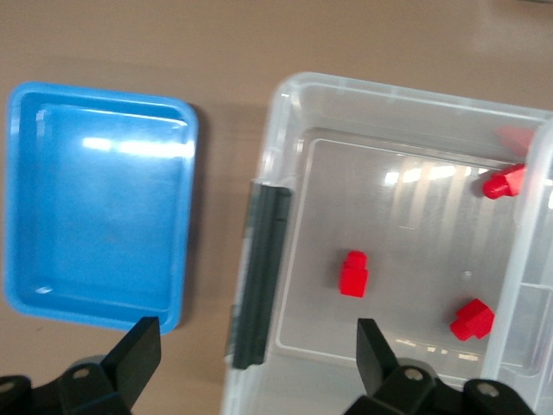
**Question:** Estimate how far from the lens the red block at (353, 273) is. Give it in inches. Roughly is fine.
**Answer:** Its depth is about 17 inches.

**Question:** how far away is the black latch at (260, 277) from the camera in this shot
Give it in inches. Roughly is fine.
**Answer:** Roughly 12 inches from the viewpoint.

**Question:** Depth estimate for the surface at (317, 118), please. Give it in inches. Roughly is fine.
**Answer:** Roughly 15 inches from the viewpoint.

**Question:** Estimate how far the red block at (353, 273) lies from the black latch at (260, 277) in the physical scene. Give it in inches. Roughly is fine.
**Answer:** Best guess: 7 inches.

**Question:** So is the surface at (514, 63) further from the camera than 9.5 inches, would you say? (Y/N)
**Answer:** Y

**Question:** Could you estimate how far the surface at (200, 33) is from the camera? Give it in inches. Roughly is fine.
**Answer:** Close to 18 inches.

**Question:** Please determine how far apart the surface at (310, 166) and the surface at (200, 33) are. Give it in inches. Roughly is fine.
**Answer:** Roughly 9 inches in a straight line.

**Question:** What distance is the surface at (310, 166) from the camera at? Give it in inches. Roughly is fine.
**Answer:** 18 inches.

